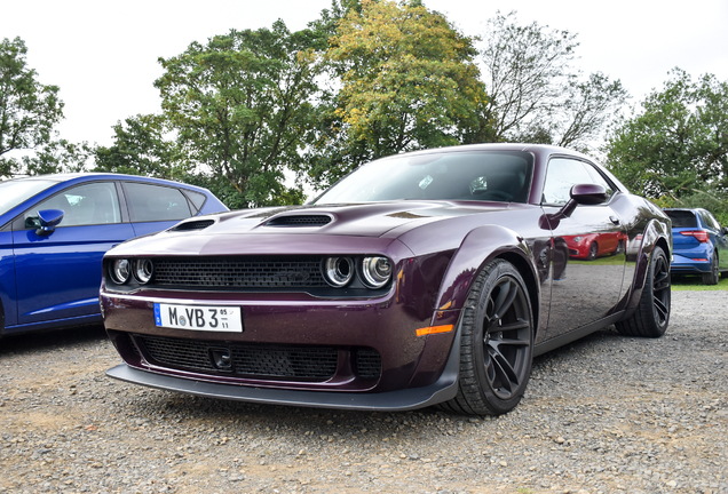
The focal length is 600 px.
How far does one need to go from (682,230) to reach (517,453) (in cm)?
1090

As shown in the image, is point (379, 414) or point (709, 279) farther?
point (709, 279)

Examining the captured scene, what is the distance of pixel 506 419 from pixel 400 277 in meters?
0.98

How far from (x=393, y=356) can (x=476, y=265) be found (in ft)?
1.85

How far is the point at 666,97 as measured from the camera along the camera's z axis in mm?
40344

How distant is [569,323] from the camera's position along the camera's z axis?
3.51m

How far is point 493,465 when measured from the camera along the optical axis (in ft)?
7.17

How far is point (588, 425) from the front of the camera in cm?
261

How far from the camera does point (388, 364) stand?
7.38ft

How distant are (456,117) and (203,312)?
961 inches

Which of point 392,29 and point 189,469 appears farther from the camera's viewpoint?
point 392,29

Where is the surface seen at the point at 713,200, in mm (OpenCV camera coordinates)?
(17945, -2379, 30734)

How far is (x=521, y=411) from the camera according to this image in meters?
2.83

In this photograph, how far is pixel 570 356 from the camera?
13.5 ft

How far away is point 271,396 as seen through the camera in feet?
7.67

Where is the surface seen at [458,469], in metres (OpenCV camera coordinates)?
(0.34, 0.80, 2.16)

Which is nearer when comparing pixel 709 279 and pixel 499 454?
pixel 499 454

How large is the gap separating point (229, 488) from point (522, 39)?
2868 centimetres

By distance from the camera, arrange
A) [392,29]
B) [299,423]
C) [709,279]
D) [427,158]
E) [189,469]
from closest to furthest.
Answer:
[189,469] < [299,423] < [427,158] < [709,279] < [392,29]

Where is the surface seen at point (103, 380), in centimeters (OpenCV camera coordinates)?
(-155, 79, 357)

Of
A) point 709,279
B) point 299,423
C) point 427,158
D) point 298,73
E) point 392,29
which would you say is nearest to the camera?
point 299,423

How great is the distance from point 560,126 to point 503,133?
3.11 meters

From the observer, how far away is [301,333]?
226 centimetres
